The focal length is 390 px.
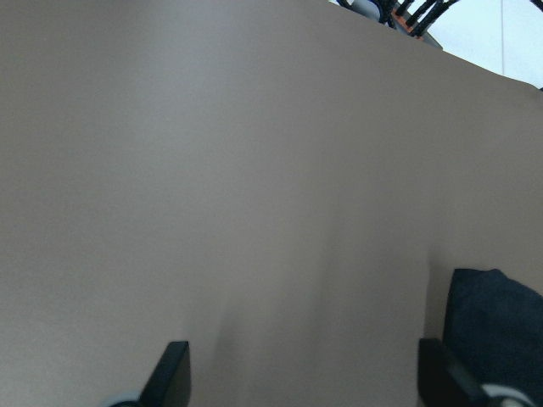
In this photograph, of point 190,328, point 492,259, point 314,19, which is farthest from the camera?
point 314,19

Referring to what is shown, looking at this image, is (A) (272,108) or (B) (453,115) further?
(B) (453,115)

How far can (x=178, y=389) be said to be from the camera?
120 millimetres

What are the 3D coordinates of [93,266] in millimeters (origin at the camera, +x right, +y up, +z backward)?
(-90, -31, -200)

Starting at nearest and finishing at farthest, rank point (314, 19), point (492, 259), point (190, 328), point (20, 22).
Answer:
point (190, 328)
point (20, 22)
point (492, 259)
point (314, 19)

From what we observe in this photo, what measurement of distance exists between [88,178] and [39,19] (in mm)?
115

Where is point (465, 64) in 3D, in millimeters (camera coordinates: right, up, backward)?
(167, 122, -340)

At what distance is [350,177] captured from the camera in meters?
0.27

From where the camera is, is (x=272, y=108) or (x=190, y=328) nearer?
(x=190, y=328)

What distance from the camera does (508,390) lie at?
0.730 ft

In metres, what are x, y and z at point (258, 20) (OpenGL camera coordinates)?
(-0.010, 0.138, -0.295)

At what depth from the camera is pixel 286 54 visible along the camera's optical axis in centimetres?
29.1

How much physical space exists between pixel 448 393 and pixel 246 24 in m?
0.27

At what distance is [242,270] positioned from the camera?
221 mm

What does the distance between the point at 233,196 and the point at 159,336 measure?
0.293 ft

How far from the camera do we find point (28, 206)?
0.670ft

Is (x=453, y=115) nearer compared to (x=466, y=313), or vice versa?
(x=466, y=313)

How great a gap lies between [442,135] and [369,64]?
0.08 m

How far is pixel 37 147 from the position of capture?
0.22m

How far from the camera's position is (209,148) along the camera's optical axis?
0.25 metres

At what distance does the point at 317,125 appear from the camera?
27.7 centimetres

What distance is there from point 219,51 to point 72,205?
14.4 centimetres

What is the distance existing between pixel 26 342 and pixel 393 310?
7.55 inches
